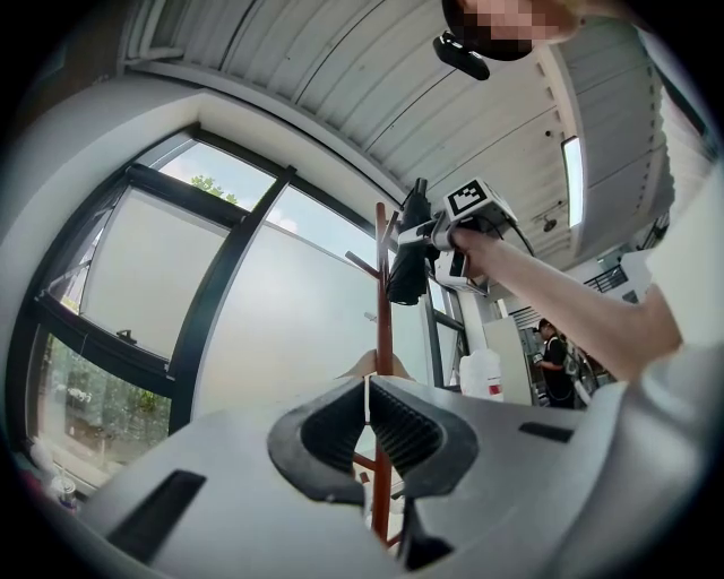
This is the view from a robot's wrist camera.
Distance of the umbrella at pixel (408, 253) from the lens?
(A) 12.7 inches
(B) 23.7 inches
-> A
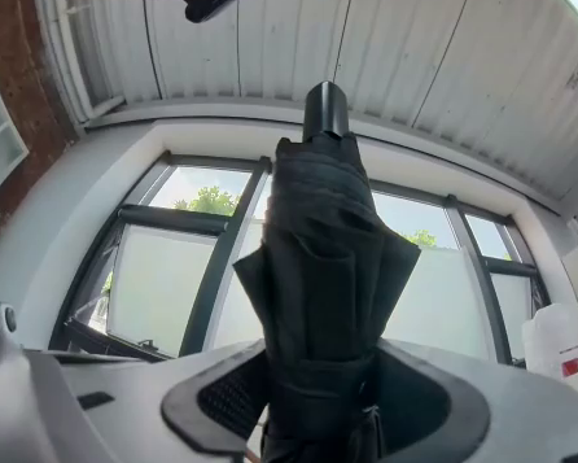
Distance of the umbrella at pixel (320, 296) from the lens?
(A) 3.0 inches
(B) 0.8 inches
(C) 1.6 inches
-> A
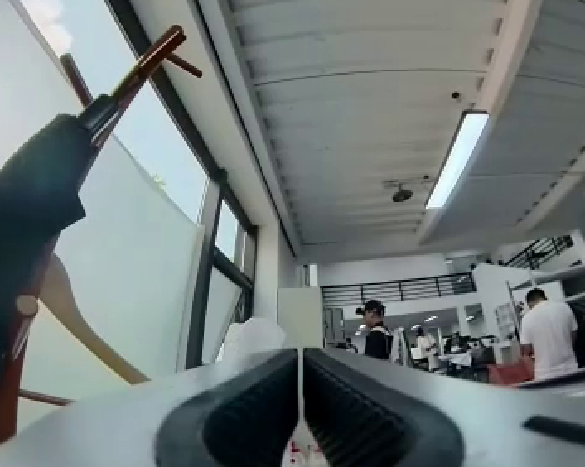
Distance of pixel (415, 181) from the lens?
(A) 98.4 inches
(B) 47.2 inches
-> A
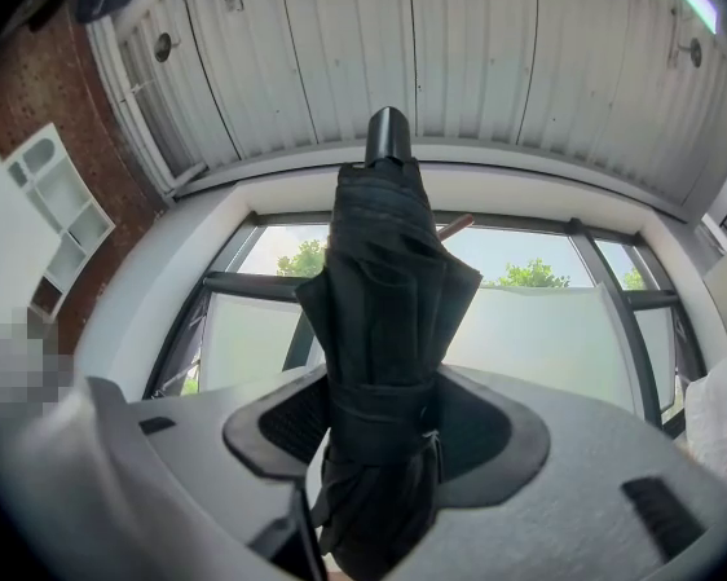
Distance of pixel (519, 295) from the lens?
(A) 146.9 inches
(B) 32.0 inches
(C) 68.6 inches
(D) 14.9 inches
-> B
